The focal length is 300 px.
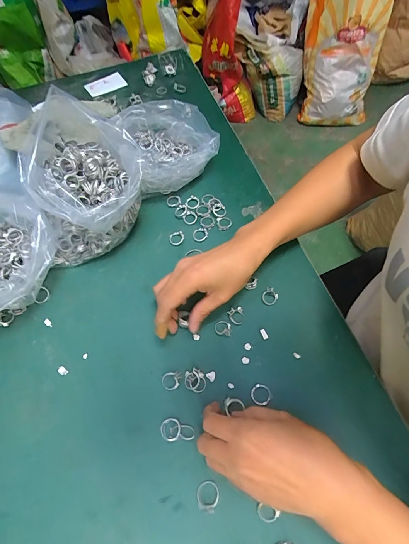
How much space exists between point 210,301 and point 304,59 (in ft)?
5.715

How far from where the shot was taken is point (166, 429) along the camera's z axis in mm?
298

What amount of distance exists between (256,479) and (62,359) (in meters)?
0.239

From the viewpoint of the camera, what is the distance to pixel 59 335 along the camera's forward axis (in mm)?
353

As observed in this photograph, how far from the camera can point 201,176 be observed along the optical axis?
450mm

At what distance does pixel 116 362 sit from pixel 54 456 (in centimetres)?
10.4

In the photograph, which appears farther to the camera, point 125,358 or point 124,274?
point 124,274

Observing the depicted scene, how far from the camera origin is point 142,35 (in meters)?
1.242

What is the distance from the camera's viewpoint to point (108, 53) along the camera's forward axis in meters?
1.432

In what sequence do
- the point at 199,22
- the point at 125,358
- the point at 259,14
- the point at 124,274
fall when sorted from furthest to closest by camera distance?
1. the point at 259,14
2. the point at 199,22
3. the point at 124,274
4. the point at 125,358

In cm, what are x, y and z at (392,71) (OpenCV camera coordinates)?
(106.9, -113.7, 167.9)

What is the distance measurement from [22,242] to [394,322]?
1.397 ft

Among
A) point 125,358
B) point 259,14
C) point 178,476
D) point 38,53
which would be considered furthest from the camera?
point 259,14

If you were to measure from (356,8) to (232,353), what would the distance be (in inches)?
65.73

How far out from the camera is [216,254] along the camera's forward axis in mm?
309

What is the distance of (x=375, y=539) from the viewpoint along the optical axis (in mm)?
195

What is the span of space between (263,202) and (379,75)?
1.879m

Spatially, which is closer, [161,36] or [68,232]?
[68,232]

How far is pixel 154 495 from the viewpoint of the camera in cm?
27.7

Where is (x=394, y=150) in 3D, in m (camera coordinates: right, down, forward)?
(0.185, -0.118, 0.287)

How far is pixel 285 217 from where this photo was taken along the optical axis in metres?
0.333

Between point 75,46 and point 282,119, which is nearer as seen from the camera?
point 75,46

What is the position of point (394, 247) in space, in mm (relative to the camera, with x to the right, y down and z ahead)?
(159, -20, 247)
